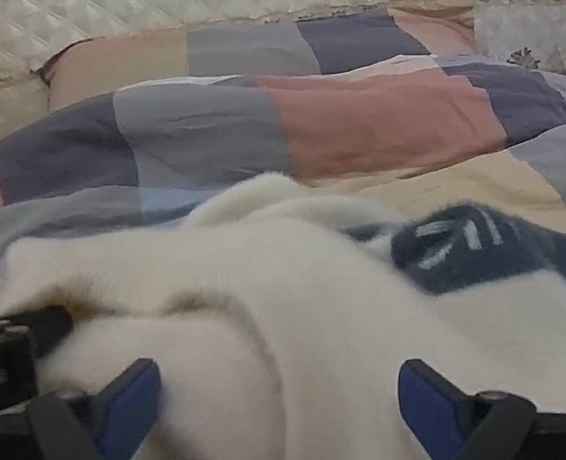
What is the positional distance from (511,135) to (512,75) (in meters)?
0.139

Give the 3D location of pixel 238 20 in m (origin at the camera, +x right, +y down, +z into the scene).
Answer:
(-0.072, -0.343, 0.851)

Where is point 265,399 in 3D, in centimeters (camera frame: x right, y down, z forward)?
(-0.5, 5.1, 15.8)

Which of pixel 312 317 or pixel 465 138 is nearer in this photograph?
pixel 312 317

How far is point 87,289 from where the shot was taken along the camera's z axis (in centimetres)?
19.8

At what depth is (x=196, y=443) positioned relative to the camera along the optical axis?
152mm

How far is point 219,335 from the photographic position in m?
0.170

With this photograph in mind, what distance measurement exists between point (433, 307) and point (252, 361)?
0.077 m

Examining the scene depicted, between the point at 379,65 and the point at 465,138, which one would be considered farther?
the point at 379,65

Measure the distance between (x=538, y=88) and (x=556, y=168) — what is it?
0.629 feet

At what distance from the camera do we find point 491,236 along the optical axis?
23.7 centimetres

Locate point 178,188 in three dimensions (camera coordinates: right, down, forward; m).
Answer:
(-0.110, -0.044, 0.570)

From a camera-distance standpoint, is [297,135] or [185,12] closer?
[297,135]

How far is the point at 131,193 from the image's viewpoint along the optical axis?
55.7 cm

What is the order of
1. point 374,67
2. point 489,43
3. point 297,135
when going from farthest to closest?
point 489,43 → point 374,67 → point 297,135

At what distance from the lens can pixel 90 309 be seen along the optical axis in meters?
0.194

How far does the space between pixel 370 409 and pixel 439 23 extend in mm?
849

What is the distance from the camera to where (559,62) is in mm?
998

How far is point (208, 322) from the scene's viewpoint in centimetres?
17.6

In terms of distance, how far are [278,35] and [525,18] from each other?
1.701 ft

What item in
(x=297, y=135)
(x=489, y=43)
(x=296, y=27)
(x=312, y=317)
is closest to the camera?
(x=312, y=317)

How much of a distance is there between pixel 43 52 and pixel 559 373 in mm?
879

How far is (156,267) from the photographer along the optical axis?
0.206 meters
